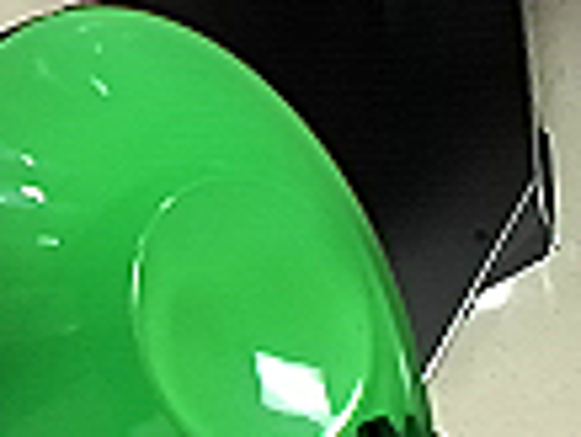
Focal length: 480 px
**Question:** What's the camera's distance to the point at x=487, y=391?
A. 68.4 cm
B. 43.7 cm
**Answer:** A

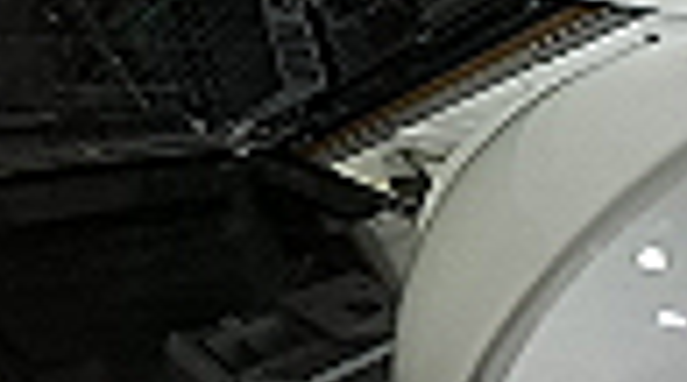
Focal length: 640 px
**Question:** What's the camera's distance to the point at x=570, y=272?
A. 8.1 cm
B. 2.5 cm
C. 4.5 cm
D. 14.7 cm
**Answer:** D

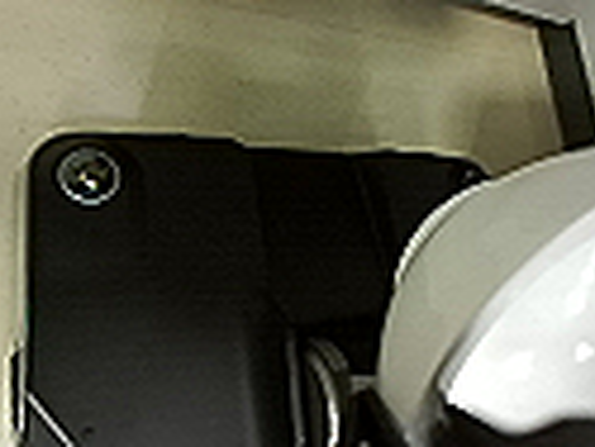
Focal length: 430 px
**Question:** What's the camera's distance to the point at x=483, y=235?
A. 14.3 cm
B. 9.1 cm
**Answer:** A

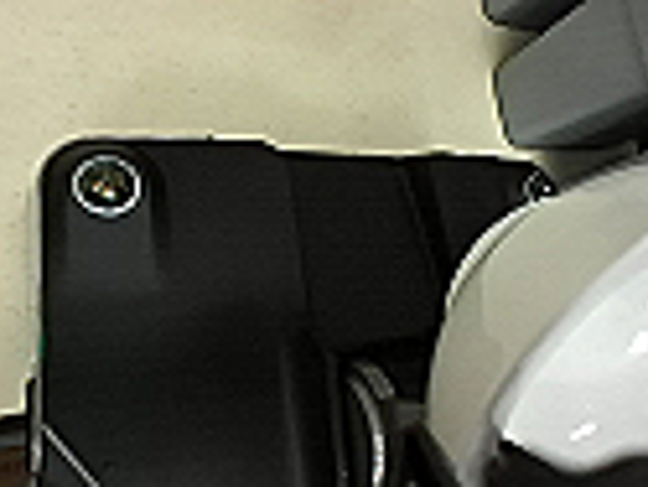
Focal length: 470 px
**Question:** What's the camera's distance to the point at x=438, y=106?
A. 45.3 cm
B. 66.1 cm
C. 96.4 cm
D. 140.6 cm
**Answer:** C

